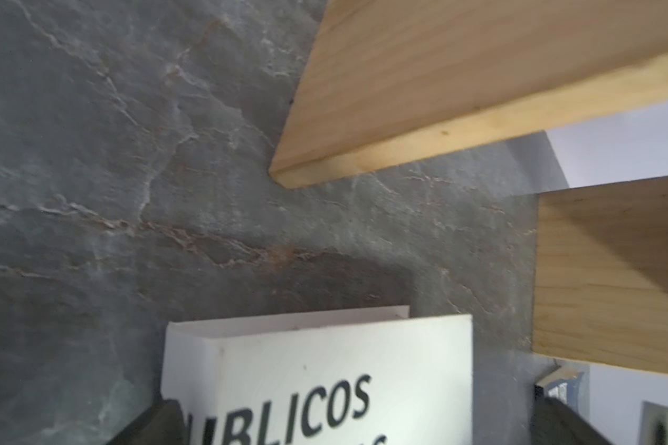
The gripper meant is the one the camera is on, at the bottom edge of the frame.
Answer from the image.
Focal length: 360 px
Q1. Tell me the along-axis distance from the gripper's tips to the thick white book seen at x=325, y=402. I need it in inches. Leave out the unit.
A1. 1.1

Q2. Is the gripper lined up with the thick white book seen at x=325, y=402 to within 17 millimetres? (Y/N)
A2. N

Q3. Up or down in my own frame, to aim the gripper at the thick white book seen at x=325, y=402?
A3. down

